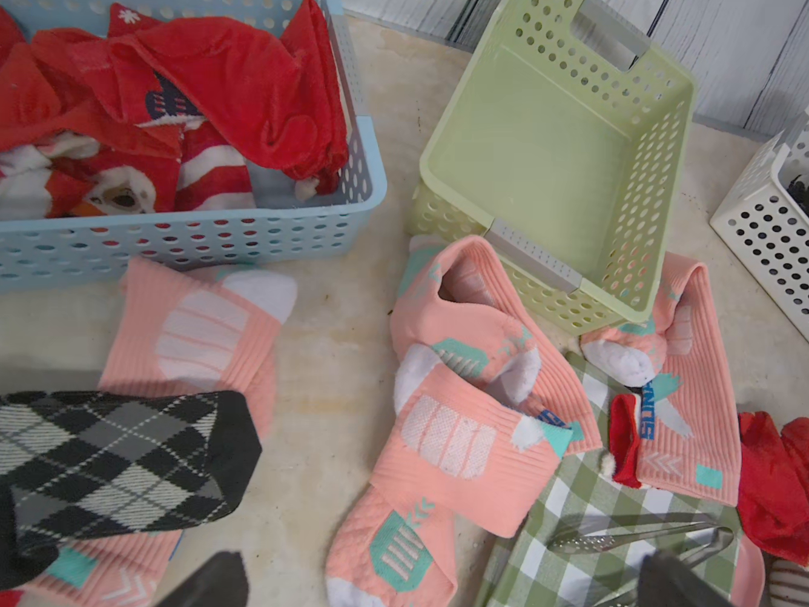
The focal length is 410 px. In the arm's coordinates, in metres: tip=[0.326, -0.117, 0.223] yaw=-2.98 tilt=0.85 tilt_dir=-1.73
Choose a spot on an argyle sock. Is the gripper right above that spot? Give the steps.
Argyle sock: at (73, 471)
Where the gripper would land: (327, 509)
Offset right in the picture ≈ -0.139 m
Offset up in the picture ≈ 0.023 m
Picture right, in the arm's axes = (cos(yaw), sin(yaw)) = (cos(-2.98), sin(-2.98)) = (-0.987, -0.161)
Picture up, in the arm's axes = (-sin(yaw), cos(yaw)) = (0.161, -0.987)
Move = offset right * picture right + offset up * picture up = -0.139 * (-0.987, -0.161) + 0.023 * (0.161, -0.987) = (0.141, 0.000) m
New position = tip + move = (0.326, -0.117) + (0.141, 0.000) = (0.467, -0.117) m
Length of the move = sqrt(0.141^2 + 0.000^2) = 0.141 m
Lined up (within 0.02 m)? 0.141 >= 0.02, so no
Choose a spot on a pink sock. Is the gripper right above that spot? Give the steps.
Pink sock: at (206, 331)
Where the gripper would land: (327, 509)
Offset right in the picture ≈ -0.084 m
Offset up in the picture ≈ 0.096 m
Picture right, in the arm's axes = (cos(yaw), sin(yaw)) = (cos(-2.98), sin(-2.98)) = (-0.987, -0.161)
Picture up, in the arm's axes = (-sin(yaw), cos(yaw)) = (0.161, -0.987)
Move = offset right * picture right + offset up * picture up = -0.084 * (-0.987, -0.161) + 0.096 * (0.161, -0.987) = (0.098, -0.081) m
New position = tip + move = (0.326, -0.117) + (0.098, -0.081) = (0.424, -0.198) m
Length of the move = sqrt(0.098^2 + (-0.081)^2) = 0.127 m
Lined up (within 0.02 m)? 0.127 >= 0.02, so no
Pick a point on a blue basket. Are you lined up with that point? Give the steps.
Blue basket: at (86, 256)
Where the gripper would land: (327, 509)
Offset right in the picture ≈ -0.154 m
Offset up in the picture ≈ 0.136 m
Picture right, in the arm's axes = (cos(yaw), sin(yaw)) = (cos(-2.98), sin(-2.98)) = (-0.987, -0.161)
Picture up, in the arm's axes = (-sin(yaw), cos(yaw)) = (0.161, -0.987)
Move = offset right * picture right + offset up * picture up = -0.154 * (-0.987, -0.161) + 0.136 * (0.161, -0.987) = (0.174, -0.109) m
New position = tip + move = (0.326, -0.117) + (0.174, -0.109) = (0.500, -0.226) m
Length of the move = sqrt(0.174^2 + (-0.109)^2) = 0.205 m
Lined up (within 0.02 m)? 0.205 >= 0.02, so no
